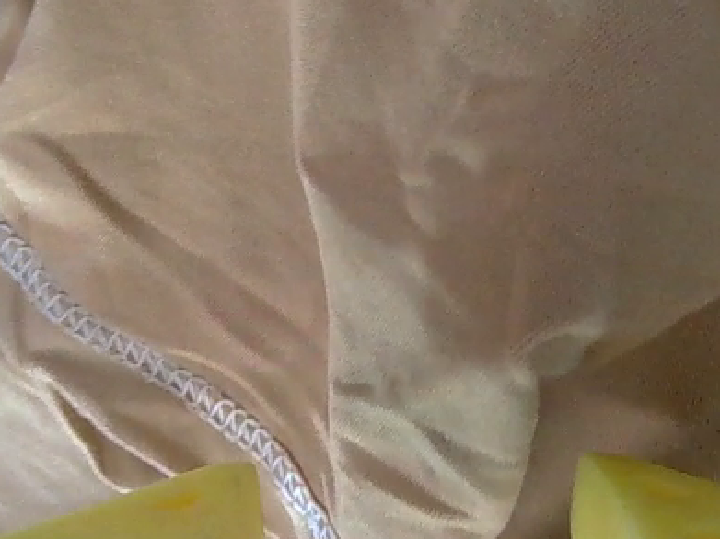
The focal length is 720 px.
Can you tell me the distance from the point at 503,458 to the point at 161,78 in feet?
0.272

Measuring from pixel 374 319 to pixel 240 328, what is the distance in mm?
35

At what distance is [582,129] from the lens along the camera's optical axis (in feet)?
0.304

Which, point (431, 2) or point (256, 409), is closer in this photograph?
point (431, 2)

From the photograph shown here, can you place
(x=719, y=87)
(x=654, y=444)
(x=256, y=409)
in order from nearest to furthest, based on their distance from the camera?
1. (x=719, y=87)
2. (x=654, y=444)
3. (x=256, y=409)

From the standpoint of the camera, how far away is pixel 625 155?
92 mm

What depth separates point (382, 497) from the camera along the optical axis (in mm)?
118

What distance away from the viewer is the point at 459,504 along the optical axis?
0.371 feet

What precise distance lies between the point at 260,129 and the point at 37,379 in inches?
3.37

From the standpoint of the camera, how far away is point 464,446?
10.9 centimetres

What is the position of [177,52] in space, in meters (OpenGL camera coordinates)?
(-0.030, 0.036, -0.118)

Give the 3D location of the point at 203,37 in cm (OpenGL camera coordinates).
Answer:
(-2.5, 3.7, -11.5)

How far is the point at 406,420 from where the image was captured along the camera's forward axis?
0.110 m

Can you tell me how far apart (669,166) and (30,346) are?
13.3cm

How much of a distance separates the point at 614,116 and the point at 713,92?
0.012 meters

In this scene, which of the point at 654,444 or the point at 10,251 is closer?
the point at 654,444

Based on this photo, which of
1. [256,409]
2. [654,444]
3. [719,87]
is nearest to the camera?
[719,87]

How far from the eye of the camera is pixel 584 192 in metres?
0.095

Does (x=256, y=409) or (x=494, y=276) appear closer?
(x=494, y=276)

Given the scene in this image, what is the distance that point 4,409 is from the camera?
0.590 feet

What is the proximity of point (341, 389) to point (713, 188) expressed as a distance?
0.061 meters

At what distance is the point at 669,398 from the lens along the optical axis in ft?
0.334

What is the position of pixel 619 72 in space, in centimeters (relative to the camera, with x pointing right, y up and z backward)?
(3.3, 2.5, -8.9)
